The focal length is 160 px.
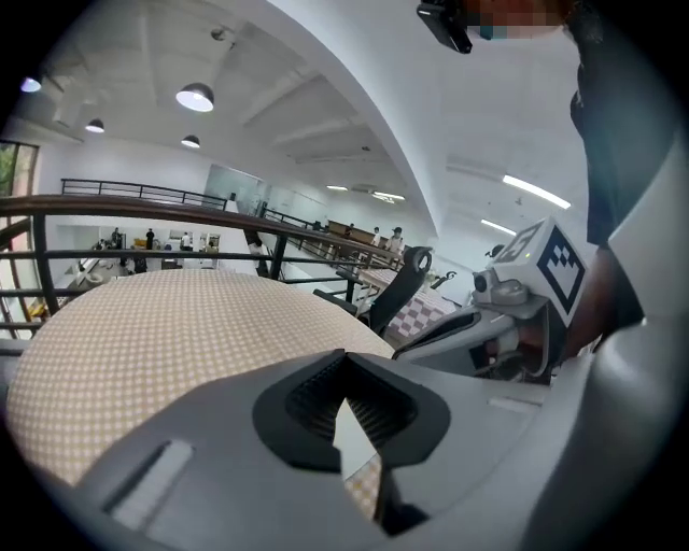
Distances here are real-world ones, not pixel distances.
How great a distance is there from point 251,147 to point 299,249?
471.0 centimetres

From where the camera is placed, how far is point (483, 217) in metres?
4.842

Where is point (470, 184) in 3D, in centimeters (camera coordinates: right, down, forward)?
(366.5, -254.9, 363.2)

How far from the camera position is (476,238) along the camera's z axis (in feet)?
17.016

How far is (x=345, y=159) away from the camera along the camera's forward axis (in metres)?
5.197

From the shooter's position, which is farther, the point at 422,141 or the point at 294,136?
the point at 294,136

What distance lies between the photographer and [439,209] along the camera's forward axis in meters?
4.502

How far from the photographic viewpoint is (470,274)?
5.374m

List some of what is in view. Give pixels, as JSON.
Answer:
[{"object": "dark railing", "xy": [162, 209]}]

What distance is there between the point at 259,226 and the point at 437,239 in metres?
6.790

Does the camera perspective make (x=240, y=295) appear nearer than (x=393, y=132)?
Yes

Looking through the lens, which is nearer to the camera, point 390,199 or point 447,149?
point 447,149

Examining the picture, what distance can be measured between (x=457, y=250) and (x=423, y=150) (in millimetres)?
4855

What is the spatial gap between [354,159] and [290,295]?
595.9 cm

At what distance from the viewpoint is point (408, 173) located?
84.68 inches

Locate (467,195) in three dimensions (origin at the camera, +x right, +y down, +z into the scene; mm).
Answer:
(4027, -2522, 4233)

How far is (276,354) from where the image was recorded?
1.178ft

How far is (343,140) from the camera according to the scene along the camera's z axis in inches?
160.73
